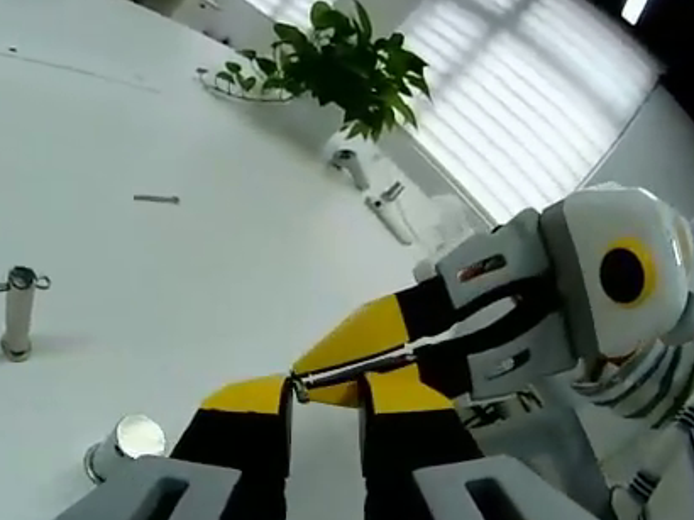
larger camera distance point (319, 453) or point (149, 361)	point (319, 453)
more distant of point (352, 180) / point (95, 261)	point (352, 180)
distance from point (95, 261) to point (352, 180)	776 millimetres
est. distance point (319, 453) to point (537, 138)	2440 millimetres
point (398, 138) camera distance	2356 millimetres
range point (484, 144) to point (398, 138)	603 millimetres
